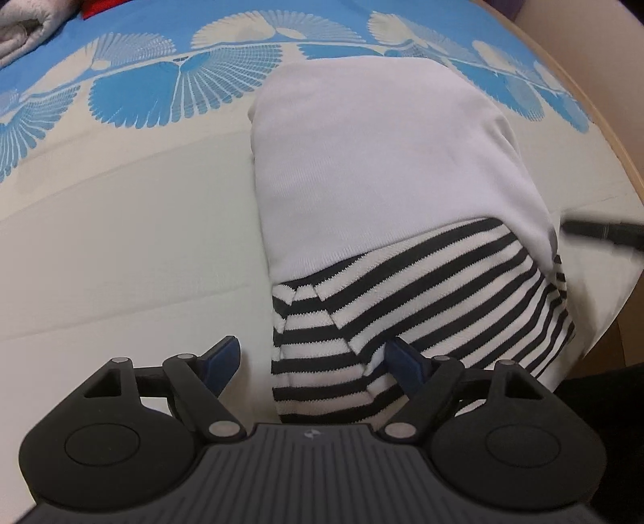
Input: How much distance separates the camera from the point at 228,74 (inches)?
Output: 11.7 inches
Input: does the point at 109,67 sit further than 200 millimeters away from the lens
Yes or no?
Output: Yes
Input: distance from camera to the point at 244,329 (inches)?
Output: 7.8 inches
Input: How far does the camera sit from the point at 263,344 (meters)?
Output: 0.196 meters
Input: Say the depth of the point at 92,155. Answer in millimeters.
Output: 228 millimeters
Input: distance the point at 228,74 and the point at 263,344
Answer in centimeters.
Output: 31.3 centimeters
